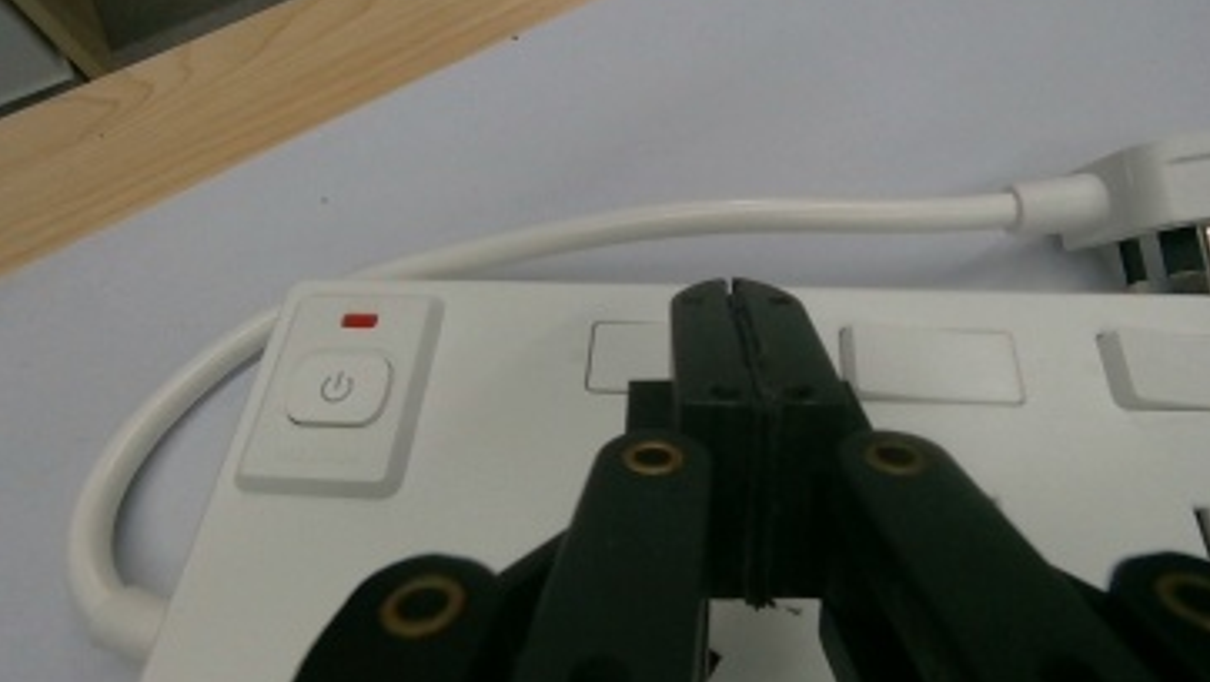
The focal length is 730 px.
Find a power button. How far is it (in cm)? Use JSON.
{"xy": [339, 386], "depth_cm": 12.7}
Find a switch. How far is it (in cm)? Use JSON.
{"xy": [1174, 372], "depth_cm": 11.9}
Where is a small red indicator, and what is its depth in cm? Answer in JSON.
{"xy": [359, 319], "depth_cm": 13.4}
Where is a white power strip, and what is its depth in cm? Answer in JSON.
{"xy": [1144, 416], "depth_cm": 11.7}
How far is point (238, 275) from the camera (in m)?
0.18
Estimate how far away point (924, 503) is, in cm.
6.5
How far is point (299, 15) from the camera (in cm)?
26.1
